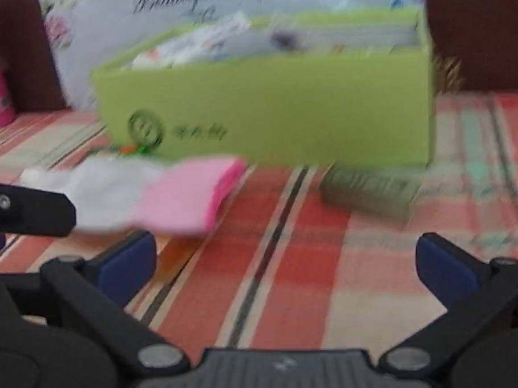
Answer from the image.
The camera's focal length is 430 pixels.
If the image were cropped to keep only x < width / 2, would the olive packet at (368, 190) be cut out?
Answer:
Yes
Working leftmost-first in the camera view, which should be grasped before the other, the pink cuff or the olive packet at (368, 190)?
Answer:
The pink cuff
